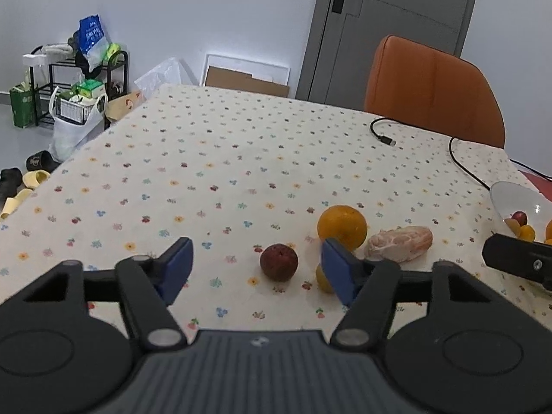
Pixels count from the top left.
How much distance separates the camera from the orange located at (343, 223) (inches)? roughly 9.1 inches
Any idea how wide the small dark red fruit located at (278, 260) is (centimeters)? roughly 2.5 centimeters
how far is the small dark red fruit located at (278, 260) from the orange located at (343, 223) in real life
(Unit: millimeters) roughly 59 millimeters
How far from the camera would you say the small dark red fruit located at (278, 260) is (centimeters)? roughly 20.6 centimeters
